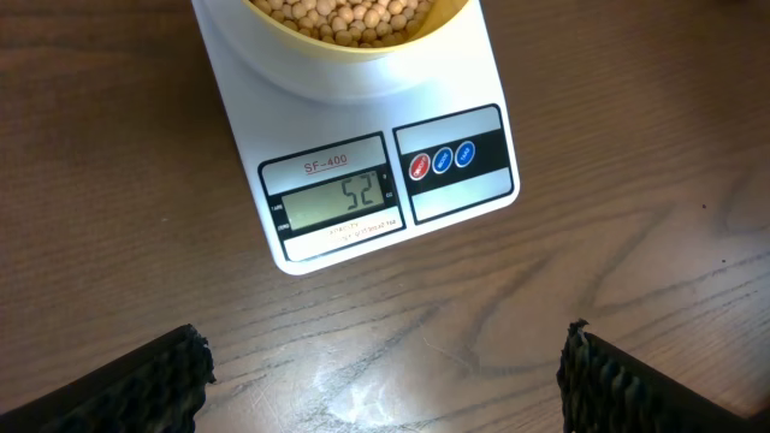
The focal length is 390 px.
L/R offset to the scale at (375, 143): Left by 0.006 m.
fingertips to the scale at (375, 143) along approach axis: 0.135 m.
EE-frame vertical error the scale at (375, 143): Up by 0.015 m.
